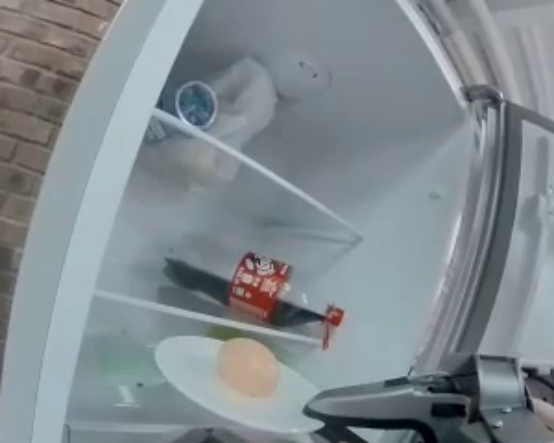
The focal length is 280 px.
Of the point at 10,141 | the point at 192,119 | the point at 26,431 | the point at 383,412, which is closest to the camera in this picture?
the point at 26,431

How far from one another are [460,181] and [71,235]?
0.50m

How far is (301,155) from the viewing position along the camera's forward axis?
71.6cm

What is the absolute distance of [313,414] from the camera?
0.17 m

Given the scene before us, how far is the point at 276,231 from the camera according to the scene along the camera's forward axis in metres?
0.68

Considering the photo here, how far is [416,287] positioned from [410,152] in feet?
0.78

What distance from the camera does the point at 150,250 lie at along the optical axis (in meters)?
0.54

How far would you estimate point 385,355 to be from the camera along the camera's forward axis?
15.55 inches

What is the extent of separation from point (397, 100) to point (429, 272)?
27.5cm

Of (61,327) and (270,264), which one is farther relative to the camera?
(270,264)

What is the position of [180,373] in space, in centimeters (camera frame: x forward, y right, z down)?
(17.2, -6.8, 11.0)

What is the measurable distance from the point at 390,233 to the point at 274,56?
0.34 m

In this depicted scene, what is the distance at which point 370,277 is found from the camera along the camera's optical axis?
18.45 inches

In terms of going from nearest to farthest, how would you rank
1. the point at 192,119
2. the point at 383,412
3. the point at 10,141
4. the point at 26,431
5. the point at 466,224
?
the point at 26,431 → the point at 383,412 → the point at 192,119 → the point at 466,224 → the point at 10,141

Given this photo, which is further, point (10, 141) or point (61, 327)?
point (10, 141)

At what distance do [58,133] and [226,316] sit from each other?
55.4 cm

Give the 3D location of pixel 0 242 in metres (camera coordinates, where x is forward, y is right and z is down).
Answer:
(0.429, -0.592, 0.010)

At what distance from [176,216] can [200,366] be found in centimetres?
42.8

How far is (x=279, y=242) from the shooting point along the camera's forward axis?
2.146 feet

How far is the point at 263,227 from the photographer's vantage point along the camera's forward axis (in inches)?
28.35

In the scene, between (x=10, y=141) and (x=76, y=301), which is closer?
(x=76, y=301)

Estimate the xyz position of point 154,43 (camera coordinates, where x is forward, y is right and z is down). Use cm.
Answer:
(13.6, -6.0, -10.0)

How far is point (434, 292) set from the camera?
1.276ft
